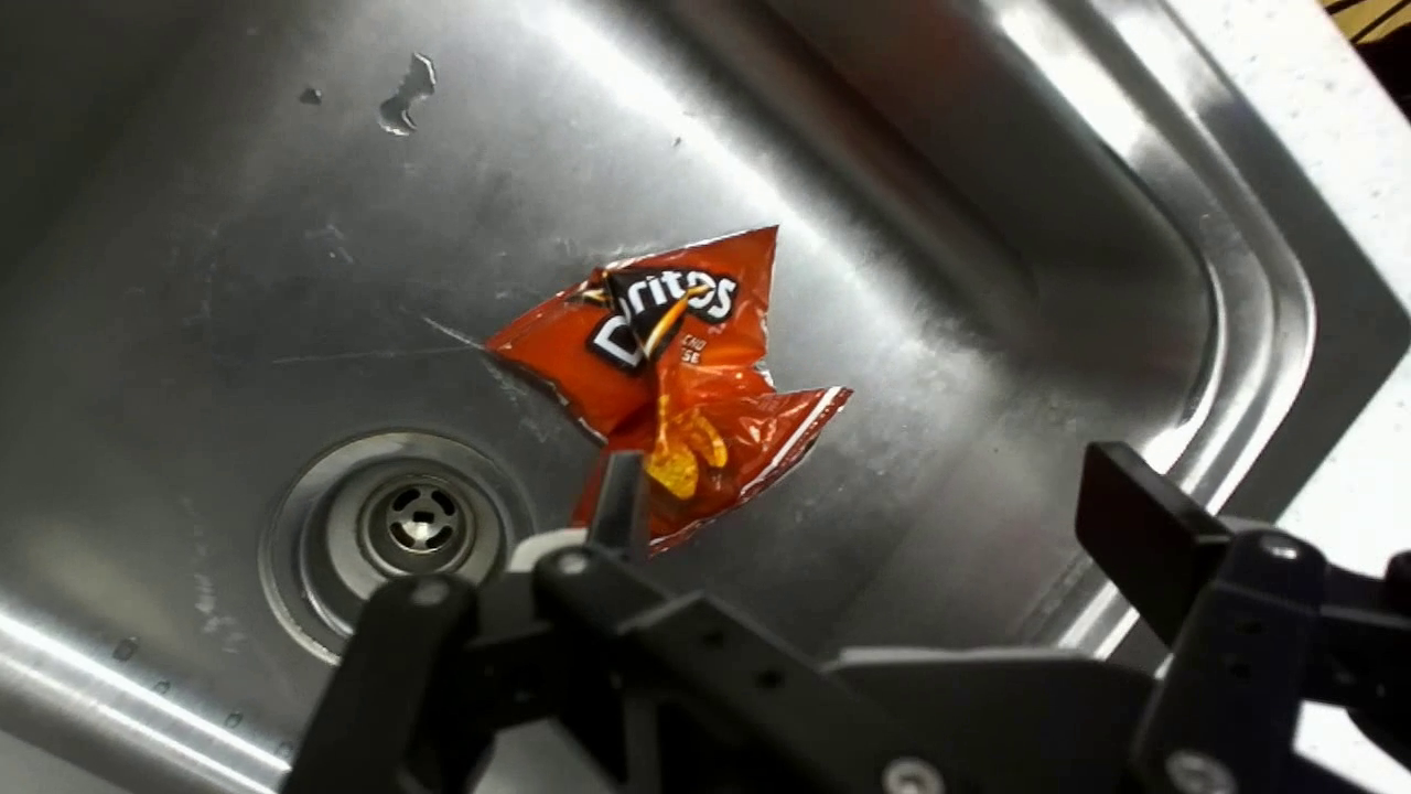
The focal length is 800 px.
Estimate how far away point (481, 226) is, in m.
0.342
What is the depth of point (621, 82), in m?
0.341
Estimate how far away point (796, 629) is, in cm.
40.2
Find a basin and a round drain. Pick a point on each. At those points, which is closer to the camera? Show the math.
Basin: pixel (325, 178), depth: about 32.6 cm
Round drain: pixel (404, 505), depth: about 38.1 cm
Depths: 32.6 < 38.1
Closer to the camera: basin
